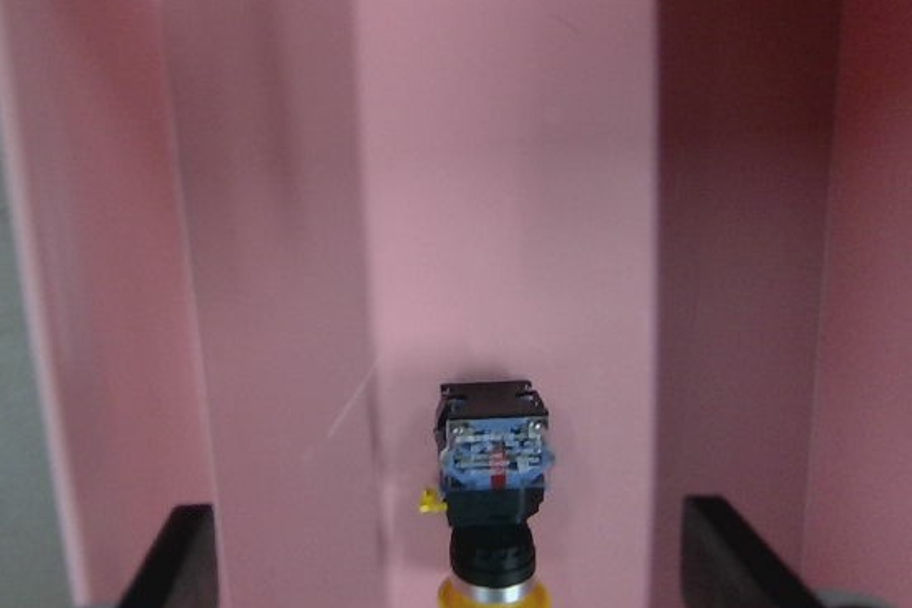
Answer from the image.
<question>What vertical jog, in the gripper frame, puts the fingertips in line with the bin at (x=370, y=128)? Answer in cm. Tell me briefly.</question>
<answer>It's 8.4 centimetres up in the gripper's frame.</answer>
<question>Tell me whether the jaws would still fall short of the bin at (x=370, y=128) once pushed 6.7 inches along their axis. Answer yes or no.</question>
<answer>No</answer>
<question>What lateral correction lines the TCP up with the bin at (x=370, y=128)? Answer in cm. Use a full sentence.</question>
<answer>Taken left-right from the claw, the bin at (x=370, y=128) is located 1.7 centimetres left.</answer>
